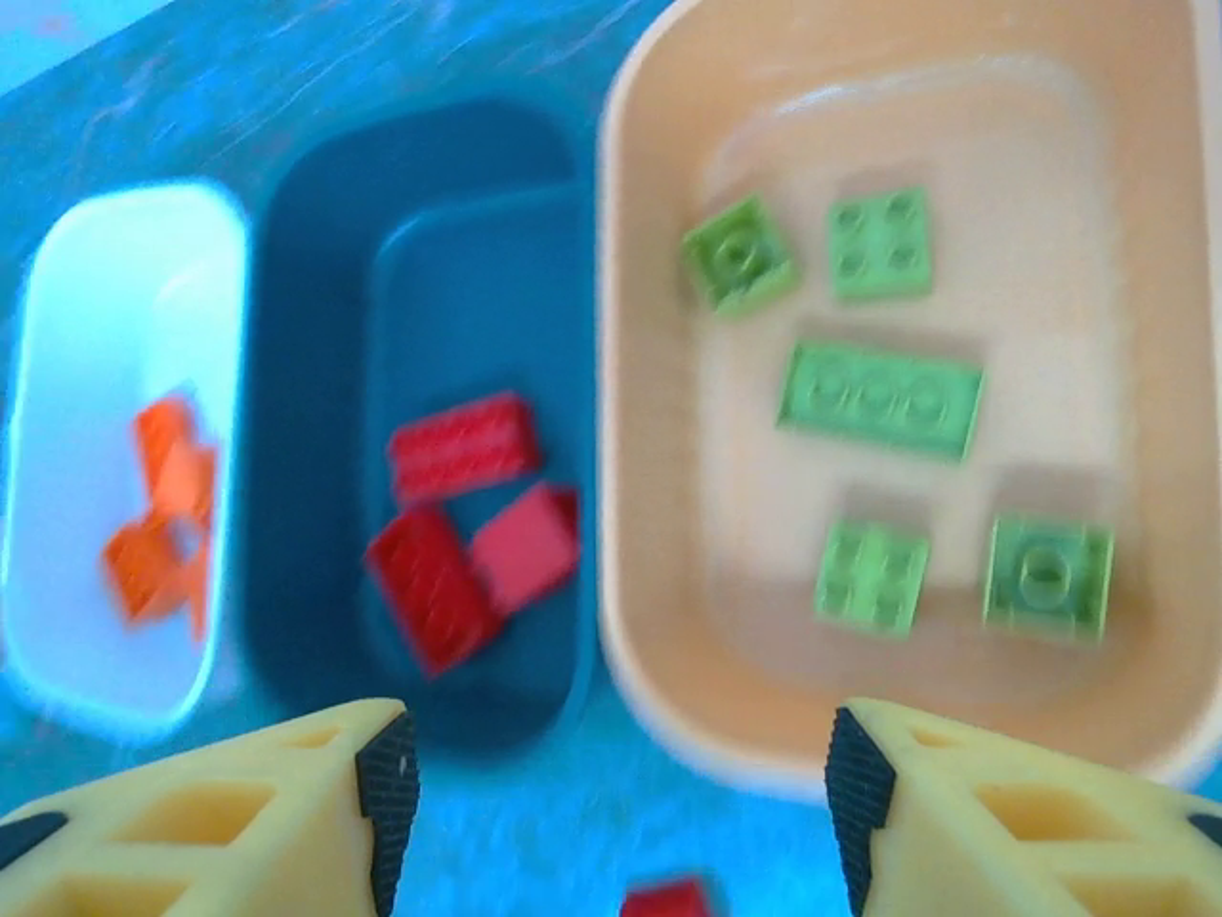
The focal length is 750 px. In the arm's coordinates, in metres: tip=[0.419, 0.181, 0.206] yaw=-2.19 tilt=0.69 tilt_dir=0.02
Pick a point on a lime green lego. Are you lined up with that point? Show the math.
Lime green lego: pixel (739, 262)
Going straight down, the gripper lands at: (846, 598)
Error right in the picture ≈ -0.034 m
Error up in the picture ≈ 0.118 m
Picture right, in the arm's axes = (cos(yaw), sin(yaw)) = (cos(-2.19), sin(-2.19)) = (-0.580, -0.814)
Picture up, in the arm's axes = (-sin(yaw), cos(yaw)) = (0.814, -0.580)
Move = error right × picture right + error up × picture up = -0.034 × (-0.580, -0.814) + 0.118 × (0.814, -0.580) = (0.116, -0.041) m
New position = tip + move = (0.419, 0.181) + (0.116, -0.041) = (0.535, 0.140) m
Length of the move = √(0.116² + (-0.041)²) = 0.123 m
Lined up (within 0.02 m)? 0.123 ≥ 0.02, so no
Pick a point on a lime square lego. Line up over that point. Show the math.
Lime square lego: pixel (881, 253)
Going straight down, the gripper lands at: (846, 598)
Error right in the picture ≈ 0.015 m
Error up in the picture ≈ 0.114 m
Picture right, in the arm's axes = (cos(yaw), sin(yaw)) = (cos(-2.19), sin(-2.19)) = (-0.580, -0.814)
Picture up, in the arm's axes = (-sin(yaw), cos(yaw)) = (0.814, -0.580)
Move = error right × picture right + error up × picture up = 0.015 × (-0.580, -0.814) + 0.114 × (0.814, -0.580) = (0.084, -0.078) m
New position = tip + move = (0.419, 0.181) + (0.084, -0.078) = (0.503, 0.103) m
Length of the move = √(0.084² + (-0.078)²) = 0.115 m
Lined up before moving (within 0.02 m)? 0.115 ≥ 0.02, so no
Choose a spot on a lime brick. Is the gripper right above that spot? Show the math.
Lime brick: pixel (1051, 568)
Going straight down, the gripper lands at: (846, 598)
Error right in the picture ≈ 0.059 m
Error up in the picture ≈ 0.012 m
Picture right, in the arm's axes = (cos(yaw), sin(yaw)) = (cos(-2.19), sin(-2.19)) = (-0.580, -0.814)
Picture up, in the arm's axes = (-sin(yaw), cos(yaw)) = (0.814, -0.580)
Move = error right × picture right + error up × picture up = 0.059 × (-0.580, -0.814) + 0.012 × (0.814, -0.580) = (-0.024, -0.055) m
New position = tip + move = (0.419, 0.181) + (-0.024, -0.055) = (0.395, 0.126) m
Length of the move = √((-0.024)² + (-0.055)²) = 0.060 m
Lined up (within 0.02 m)? 0.060 ≥ 0.02, so no
